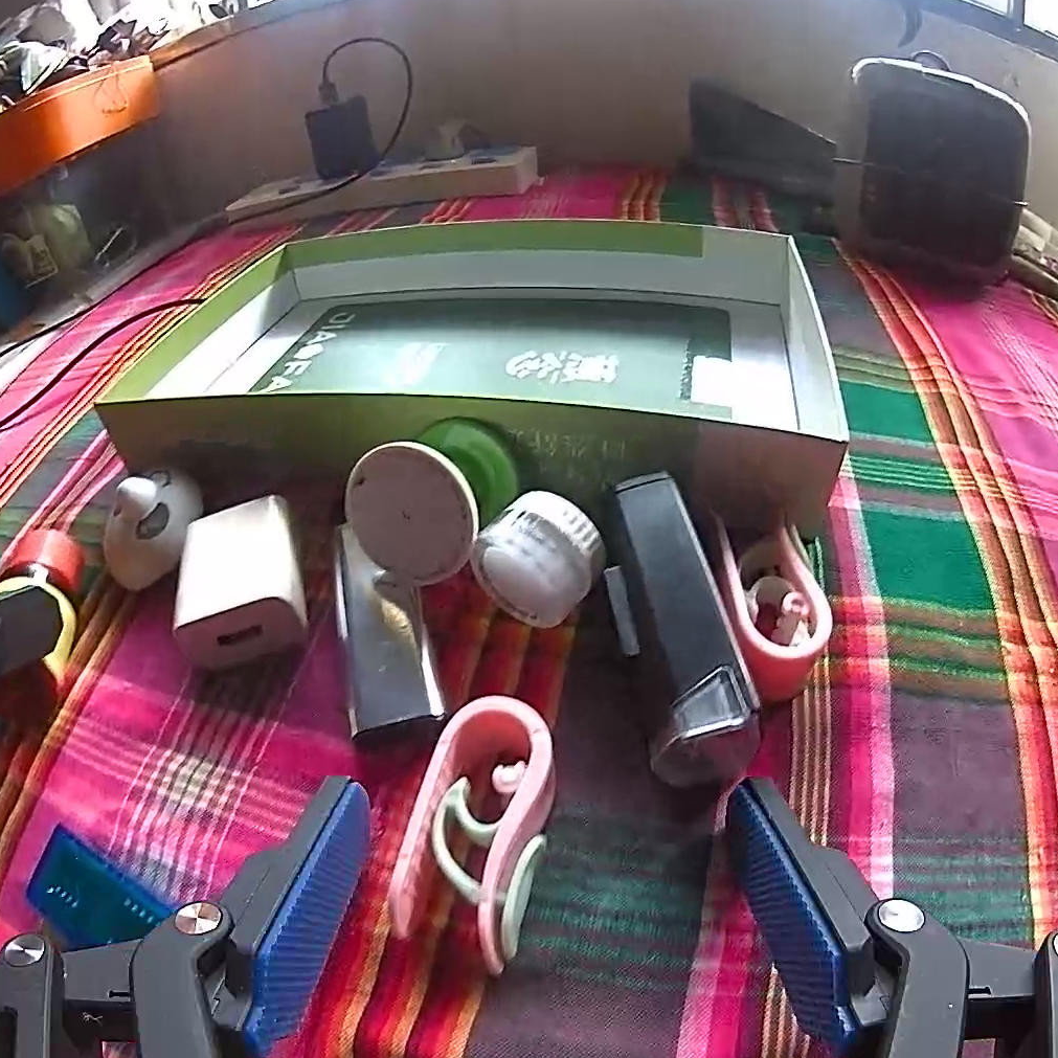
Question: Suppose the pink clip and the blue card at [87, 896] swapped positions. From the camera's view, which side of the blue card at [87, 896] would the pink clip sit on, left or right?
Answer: Left

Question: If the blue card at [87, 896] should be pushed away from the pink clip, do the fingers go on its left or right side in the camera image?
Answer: Right

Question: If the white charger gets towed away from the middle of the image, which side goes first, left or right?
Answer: Left

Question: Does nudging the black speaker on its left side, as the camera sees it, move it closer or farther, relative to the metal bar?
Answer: Farther

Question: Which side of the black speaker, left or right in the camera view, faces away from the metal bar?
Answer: Right

